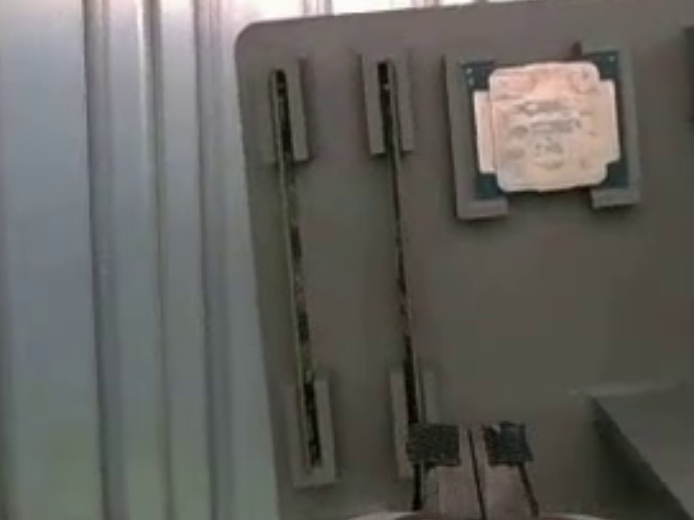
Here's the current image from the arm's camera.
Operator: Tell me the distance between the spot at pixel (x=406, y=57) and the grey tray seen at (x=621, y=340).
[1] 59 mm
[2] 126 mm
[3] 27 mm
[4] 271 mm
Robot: 2
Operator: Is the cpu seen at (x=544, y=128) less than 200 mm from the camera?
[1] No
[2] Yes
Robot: 1
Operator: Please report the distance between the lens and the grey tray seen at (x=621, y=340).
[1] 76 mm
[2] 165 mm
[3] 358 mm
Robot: 3
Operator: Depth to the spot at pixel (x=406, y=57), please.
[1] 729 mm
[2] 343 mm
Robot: 2
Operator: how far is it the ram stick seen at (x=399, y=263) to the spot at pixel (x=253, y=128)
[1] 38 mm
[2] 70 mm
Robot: 2
